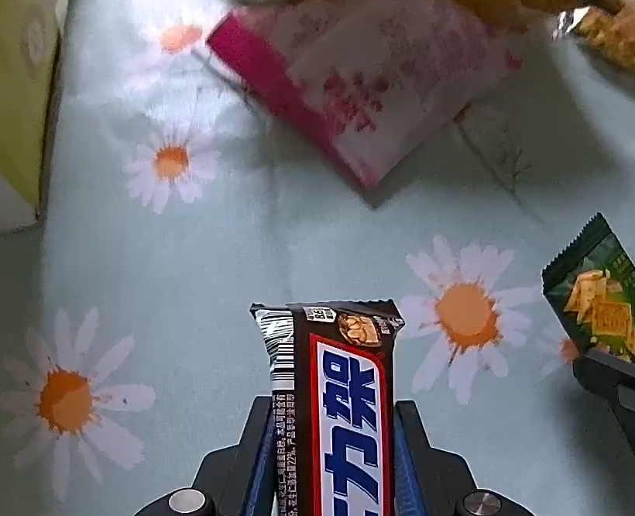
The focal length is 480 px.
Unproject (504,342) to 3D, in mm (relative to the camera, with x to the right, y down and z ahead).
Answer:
(72, 32, 172)

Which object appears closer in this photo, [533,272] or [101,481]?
[101,481]

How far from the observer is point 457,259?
183mm

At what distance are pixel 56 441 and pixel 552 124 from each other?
261 millimetres

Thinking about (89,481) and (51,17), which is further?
(51,17)

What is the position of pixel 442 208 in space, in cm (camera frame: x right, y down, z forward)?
(5.1, -2.1, 19.0)

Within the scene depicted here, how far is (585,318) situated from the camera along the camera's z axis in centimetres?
14.5

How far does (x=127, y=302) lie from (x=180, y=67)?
111mm

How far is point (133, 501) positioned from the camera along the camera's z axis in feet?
0.45

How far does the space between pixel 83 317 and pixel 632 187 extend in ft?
0.86

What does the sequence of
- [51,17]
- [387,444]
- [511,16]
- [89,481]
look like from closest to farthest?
[387,444], [89,481], [51,17], [511,16]

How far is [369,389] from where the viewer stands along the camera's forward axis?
0.11 meters

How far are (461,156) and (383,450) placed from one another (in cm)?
14.0

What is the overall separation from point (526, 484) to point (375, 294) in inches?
3.64

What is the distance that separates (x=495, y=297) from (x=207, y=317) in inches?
4.32

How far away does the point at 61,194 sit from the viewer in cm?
17.4

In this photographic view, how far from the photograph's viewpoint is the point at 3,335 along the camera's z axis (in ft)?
0.50

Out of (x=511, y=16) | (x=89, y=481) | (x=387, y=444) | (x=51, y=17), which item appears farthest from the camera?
(x=511, y=16)

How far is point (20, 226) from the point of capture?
0.17 metres

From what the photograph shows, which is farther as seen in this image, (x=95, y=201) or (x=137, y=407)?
(x=95, y=201)

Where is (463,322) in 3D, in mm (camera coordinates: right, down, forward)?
(55, 24, 173)

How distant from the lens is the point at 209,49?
0.21 metres

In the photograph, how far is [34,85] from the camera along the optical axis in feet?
0.52
